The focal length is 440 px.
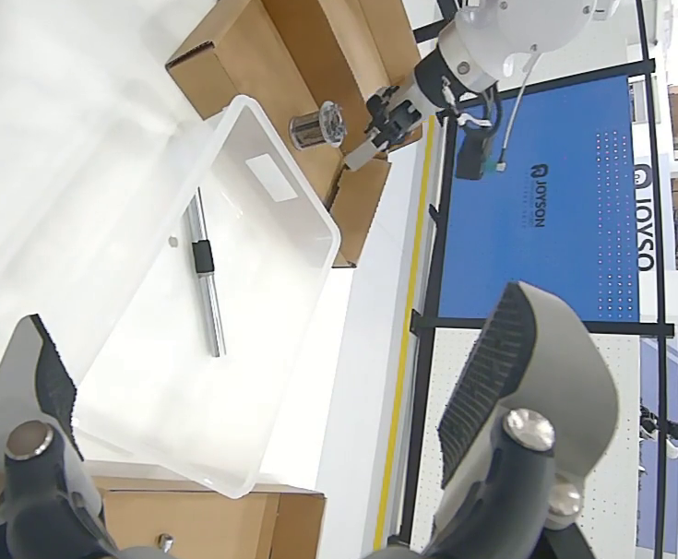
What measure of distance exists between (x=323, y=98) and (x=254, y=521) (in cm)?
54.3

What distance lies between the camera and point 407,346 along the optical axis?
6.994 feet

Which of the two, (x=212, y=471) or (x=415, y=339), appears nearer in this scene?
(x=212, y=471)

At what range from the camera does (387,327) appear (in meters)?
1.952

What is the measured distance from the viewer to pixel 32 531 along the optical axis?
6.1 cm

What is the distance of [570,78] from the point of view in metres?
2.169

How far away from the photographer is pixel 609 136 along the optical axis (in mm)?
2003

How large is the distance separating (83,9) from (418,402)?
6.613ft

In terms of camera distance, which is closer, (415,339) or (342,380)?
(342,380)

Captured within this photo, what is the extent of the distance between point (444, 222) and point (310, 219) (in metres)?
1.888

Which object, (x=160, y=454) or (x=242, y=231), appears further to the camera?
(x=242, y=231)

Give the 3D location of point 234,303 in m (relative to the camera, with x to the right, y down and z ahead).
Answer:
(-0.114, 0.031, 0.476)

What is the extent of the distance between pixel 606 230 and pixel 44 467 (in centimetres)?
217.8

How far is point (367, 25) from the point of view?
74.1cm

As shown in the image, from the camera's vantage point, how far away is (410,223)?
2.163 m

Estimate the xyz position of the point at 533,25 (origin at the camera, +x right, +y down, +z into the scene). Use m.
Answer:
(0.170, -0.219, 0.385)

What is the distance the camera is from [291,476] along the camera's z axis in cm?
56.6

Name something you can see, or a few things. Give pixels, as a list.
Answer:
- clear tray (302,199)
